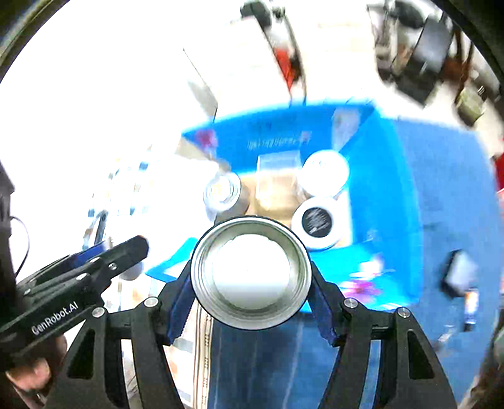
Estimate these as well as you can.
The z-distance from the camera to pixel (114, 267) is 10.2 cm.
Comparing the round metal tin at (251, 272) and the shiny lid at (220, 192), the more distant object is the shiny lid.
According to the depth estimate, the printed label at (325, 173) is 26.2 cm from the camera.
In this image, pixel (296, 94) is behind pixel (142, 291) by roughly 46.9 cm.
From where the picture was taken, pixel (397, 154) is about 16.9 cm away.
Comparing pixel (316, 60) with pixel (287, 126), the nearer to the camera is pixel (287, 126).
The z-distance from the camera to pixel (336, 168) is 25.6 cm.
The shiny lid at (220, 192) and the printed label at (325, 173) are 16.3 cm apart.
